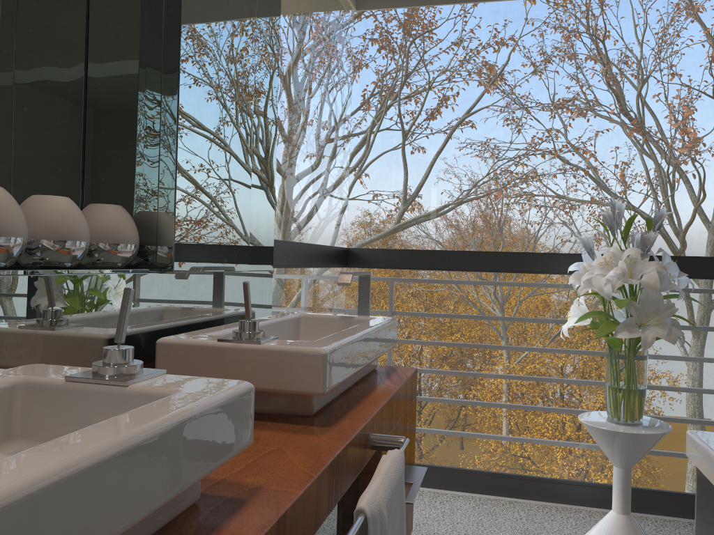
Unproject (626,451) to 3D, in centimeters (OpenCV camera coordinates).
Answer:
(92, 65, 210)

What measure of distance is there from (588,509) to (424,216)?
12.4 m

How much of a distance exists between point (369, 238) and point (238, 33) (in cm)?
1415

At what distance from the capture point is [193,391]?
736 mm

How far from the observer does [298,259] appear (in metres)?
2.23

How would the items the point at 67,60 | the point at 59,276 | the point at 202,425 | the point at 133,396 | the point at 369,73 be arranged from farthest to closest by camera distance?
the point at 369,73 > the point at 67,60 > the point at 59,276 > the point at 133,396 > the point at 202,425

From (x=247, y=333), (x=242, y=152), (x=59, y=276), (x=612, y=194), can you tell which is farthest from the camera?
(x=612, y=194)

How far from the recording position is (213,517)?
0.73m

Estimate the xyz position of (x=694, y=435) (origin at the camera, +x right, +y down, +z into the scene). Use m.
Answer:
(1.06, 0.55, 1.94)

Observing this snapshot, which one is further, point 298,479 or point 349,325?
point 349,325

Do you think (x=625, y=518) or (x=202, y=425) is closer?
(x=202, y=425)

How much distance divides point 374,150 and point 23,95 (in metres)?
4.23

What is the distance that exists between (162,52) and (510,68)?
162 inches

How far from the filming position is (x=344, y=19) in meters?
4.78

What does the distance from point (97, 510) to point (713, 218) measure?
16.0m

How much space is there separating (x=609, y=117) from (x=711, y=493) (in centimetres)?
1544

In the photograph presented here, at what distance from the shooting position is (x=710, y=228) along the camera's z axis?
14454 mm

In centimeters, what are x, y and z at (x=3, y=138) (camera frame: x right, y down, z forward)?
(-67, -23, 118)

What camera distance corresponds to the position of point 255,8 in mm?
1714

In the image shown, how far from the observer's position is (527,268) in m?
2.71

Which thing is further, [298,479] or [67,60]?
[67,60]

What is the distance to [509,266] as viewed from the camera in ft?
8.94

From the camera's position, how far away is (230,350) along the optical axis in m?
1.17
